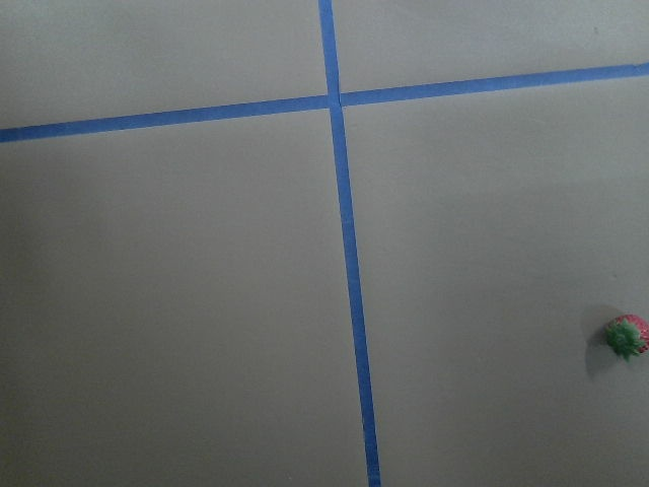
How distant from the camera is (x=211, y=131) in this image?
0.361 m

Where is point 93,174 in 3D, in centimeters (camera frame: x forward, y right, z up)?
(36.2, -17.7, 5.5)

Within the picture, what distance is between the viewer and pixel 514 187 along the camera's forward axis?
36.8 centimetres

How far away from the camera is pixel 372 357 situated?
1.226 ft

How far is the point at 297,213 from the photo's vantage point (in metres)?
0.366

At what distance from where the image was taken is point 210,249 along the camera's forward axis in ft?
1.203

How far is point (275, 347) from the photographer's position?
0.372 m

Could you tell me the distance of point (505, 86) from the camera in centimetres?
36.3

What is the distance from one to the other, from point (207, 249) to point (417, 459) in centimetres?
23.7

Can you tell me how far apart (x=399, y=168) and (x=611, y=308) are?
203 mm

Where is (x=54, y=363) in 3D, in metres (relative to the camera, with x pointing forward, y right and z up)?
(0.370, -0.213, -0.092)

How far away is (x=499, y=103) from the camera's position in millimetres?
364

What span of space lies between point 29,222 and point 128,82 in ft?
0.433

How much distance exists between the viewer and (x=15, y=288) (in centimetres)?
36.6

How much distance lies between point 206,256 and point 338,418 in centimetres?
16.6

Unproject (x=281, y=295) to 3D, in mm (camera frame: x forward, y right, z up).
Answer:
(370, -34, -39)

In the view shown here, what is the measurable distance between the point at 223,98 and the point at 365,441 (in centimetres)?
29.1

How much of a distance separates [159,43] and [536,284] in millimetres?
346

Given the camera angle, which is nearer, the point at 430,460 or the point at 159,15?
the point at 159,15
